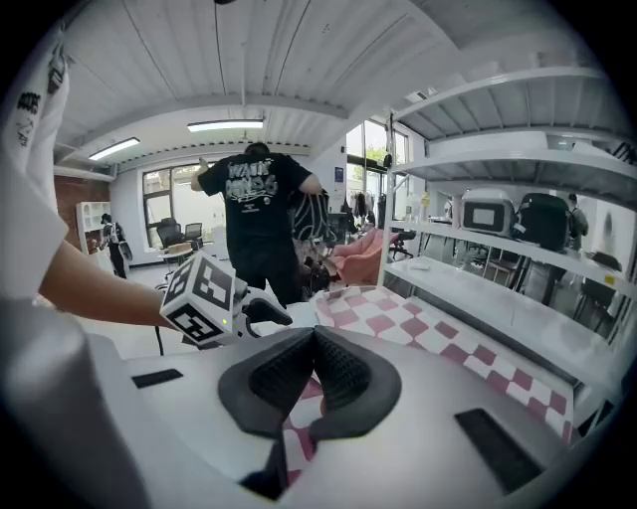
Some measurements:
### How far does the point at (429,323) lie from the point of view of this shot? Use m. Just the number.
0.39

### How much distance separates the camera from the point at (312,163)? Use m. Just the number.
3.85

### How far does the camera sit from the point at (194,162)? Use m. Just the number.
2.85

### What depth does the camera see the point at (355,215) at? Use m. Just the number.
4.68

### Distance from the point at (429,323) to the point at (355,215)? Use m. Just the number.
4.59

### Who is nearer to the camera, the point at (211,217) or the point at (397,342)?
point at (397,342)

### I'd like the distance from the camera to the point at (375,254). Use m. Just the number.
1.65

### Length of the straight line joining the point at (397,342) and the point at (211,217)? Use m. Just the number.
4.31

